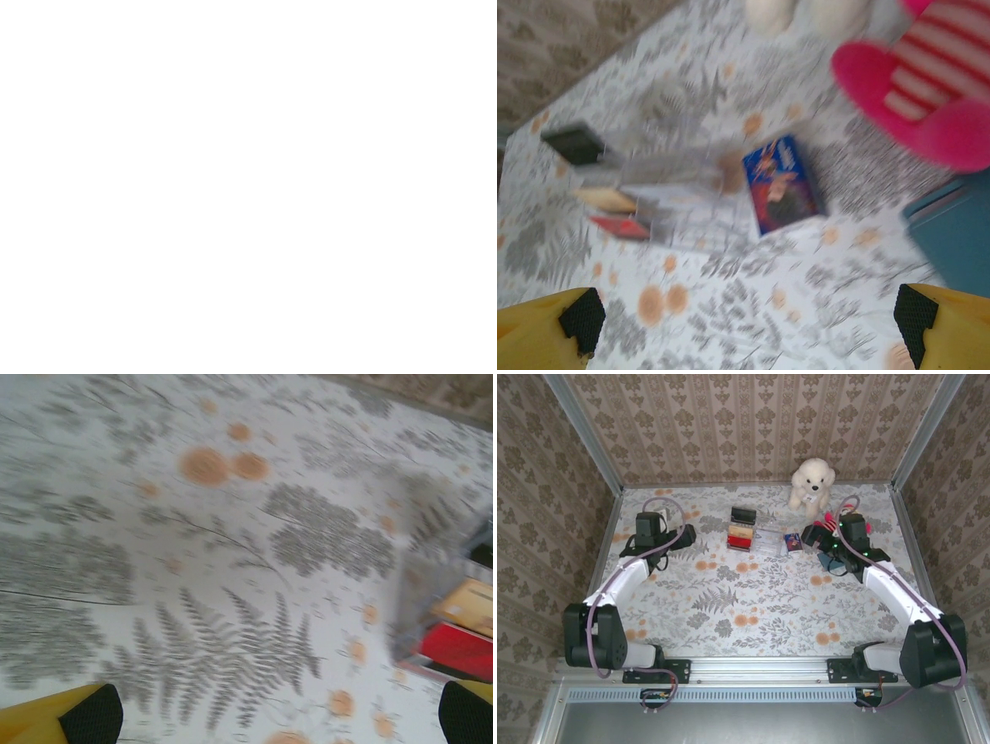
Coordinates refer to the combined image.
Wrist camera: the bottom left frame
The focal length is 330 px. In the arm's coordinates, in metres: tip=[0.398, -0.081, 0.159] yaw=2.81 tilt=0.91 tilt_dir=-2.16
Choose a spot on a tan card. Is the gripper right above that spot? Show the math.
Tan card: at (490, 611)
Where the gripper would land: (215, 712)
Gap right in the picture ≈ 0.193 m
Gap up in the picture ≈ 0.065 m
Picture right, in the arm's axes = (cos(yaw), sin(yaw)) = (cos(2.81), sin(2.81)) = (-0.946, 0.326)
Picture up, in the arm's axes = (-sin(yaw), cos(yaw)) = (-0.326, -0.946)
Move = gap right × picture right + gap up × picture up = 0.193 × (-0.946, 0.326) + 0.065 × (-0.326, -0.946) = (-0.204, 0.001) m
Target = tip + move = (0.398, -0.081) + (-0.204, 0.001) = (0.194, -0.080) m
Distance to move = √((-0.204)² + 0.001²) = 0.204 m
Lined up (within 0.02 m)? 0.204 ≥ 0.02, so no
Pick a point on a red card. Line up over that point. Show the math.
Red card: at (472, 651)
Where the gripper would land: (215, 712)
Gap right in the picture ≈ 0.190 m
Gap up in the picture ≈ 0.040 m
Picture right, in the arm's axes = (cos(yaw), sin(yaw)) = (cos(2.81), sin(2.81)) = (-0.946, 0.326)
Picture up, in the arm's axes = (-sin(yaw), cos(yaw)) = (-0.326, -0.946)
Move = gap right × picture right + gap up × picture up = 0.190 × (-0.946, 0.326) + 0.040 × (-0.326, -0.946) = (-0.193, 0.024) m
Target = tip + move = (0.398, -0.081) + (-0.193, 0.024) = (0.205, -0.057) m
Distance to move = √((-0.193)² + 0.024²) = 0.194 m
Lined up already (within 0.02 m)? 0.194 ≥ 0.02, so no
